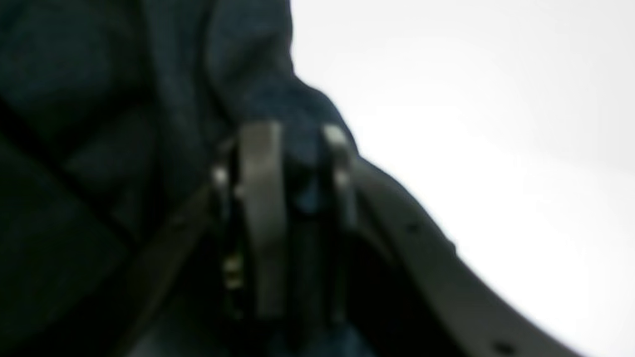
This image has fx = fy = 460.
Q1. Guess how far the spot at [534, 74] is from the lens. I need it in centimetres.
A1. 19.2 centimetres

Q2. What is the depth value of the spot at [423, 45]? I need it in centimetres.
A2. 17.6 centimetres

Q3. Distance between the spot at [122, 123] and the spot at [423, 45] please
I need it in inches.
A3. 4.4 inches

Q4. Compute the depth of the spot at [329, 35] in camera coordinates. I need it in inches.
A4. 6.4 inches

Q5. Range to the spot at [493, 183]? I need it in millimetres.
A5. 174 millimetres

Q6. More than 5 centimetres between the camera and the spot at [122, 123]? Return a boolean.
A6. True

